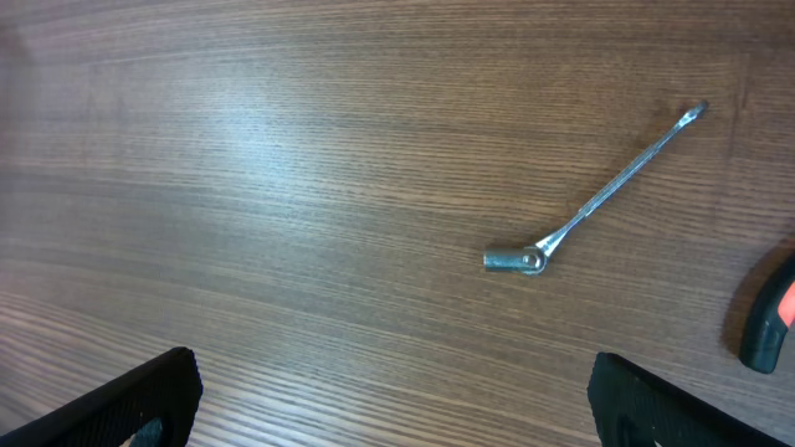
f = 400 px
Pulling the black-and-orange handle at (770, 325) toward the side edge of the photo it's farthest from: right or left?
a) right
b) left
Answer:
b
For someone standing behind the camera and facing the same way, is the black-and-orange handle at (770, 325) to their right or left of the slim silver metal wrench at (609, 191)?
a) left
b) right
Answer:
b
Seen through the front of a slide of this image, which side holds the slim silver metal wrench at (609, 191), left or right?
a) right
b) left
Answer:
a
